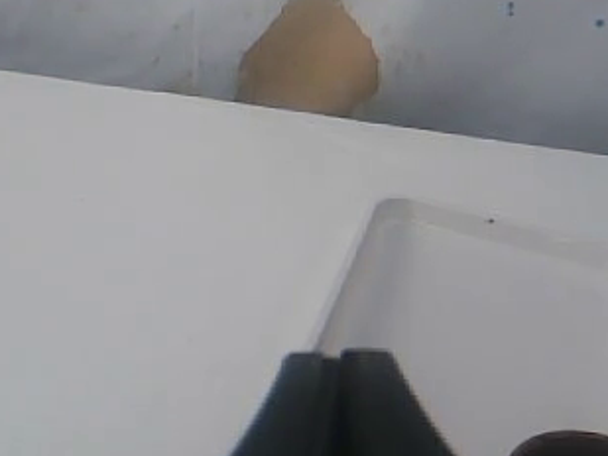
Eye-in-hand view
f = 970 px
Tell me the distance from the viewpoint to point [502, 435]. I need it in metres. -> Approximately 0.443 m
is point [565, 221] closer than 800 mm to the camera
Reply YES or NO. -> YES
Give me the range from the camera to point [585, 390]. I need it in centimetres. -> Approximately 47.9 cm
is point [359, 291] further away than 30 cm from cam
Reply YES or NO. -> YES
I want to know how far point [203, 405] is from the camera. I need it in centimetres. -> Approximately 44.2 cm
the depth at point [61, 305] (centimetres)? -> Approximately 49.4 cm
